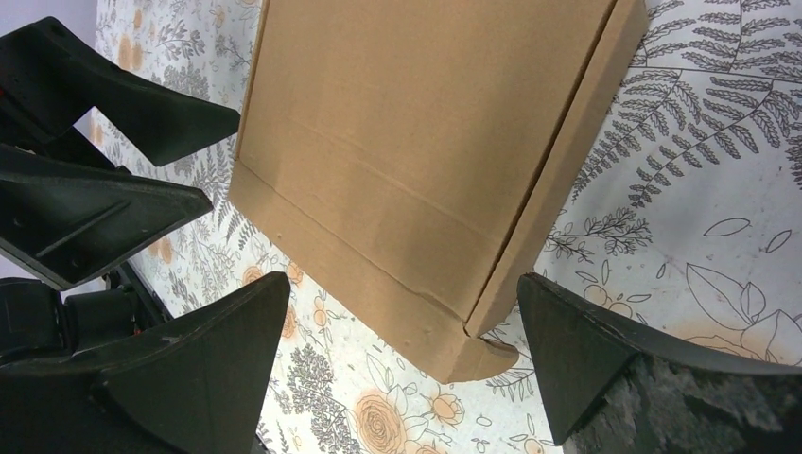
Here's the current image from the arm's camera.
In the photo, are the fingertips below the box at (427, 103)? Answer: Yes.
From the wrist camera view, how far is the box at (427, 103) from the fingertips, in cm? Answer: The box at (427, 103) is 7.3 centimetres away.
